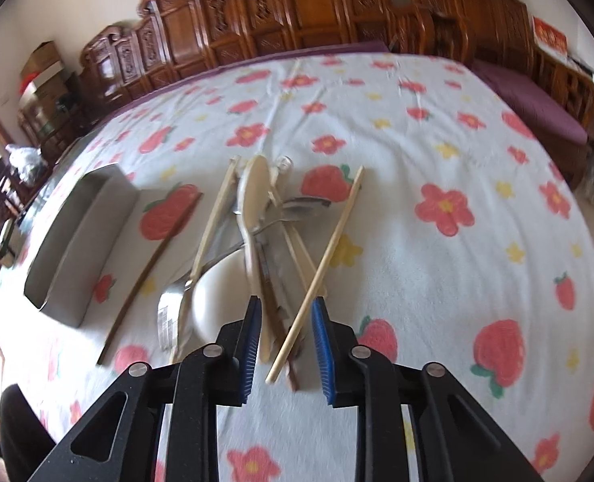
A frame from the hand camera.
The distance from the camera to the spot at pixel (411,244) is 6.7 inches.
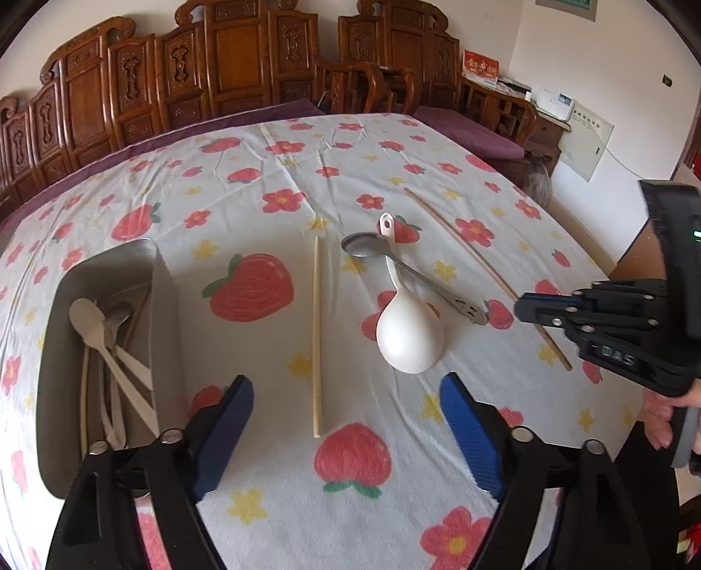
The distance from the camera to the spot at pixel (526,99) is 47.3 inches.
